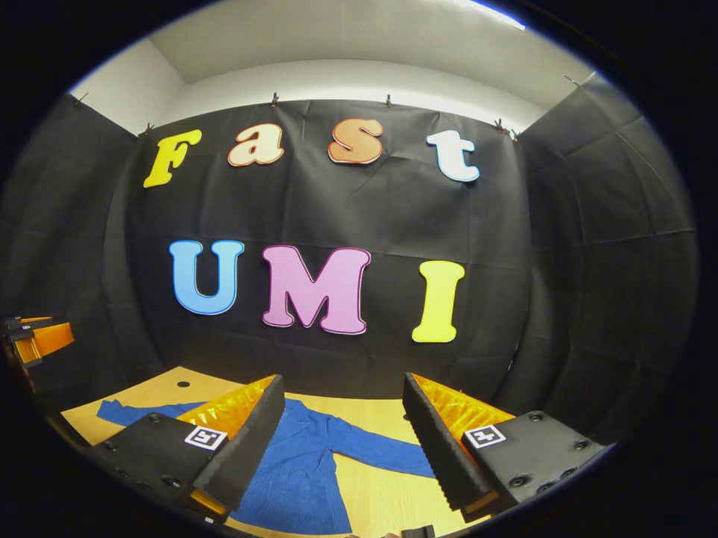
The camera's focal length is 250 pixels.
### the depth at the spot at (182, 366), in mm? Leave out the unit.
767

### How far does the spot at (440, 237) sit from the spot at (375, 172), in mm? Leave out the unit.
332

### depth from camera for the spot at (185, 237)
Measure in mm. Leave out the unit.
741

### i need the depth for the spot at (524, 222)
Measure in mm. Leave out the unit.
781

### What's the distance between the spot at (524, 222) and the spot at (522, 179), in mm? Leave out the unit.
224

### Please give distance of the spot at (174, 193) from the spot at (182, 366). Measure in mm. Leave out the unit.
855

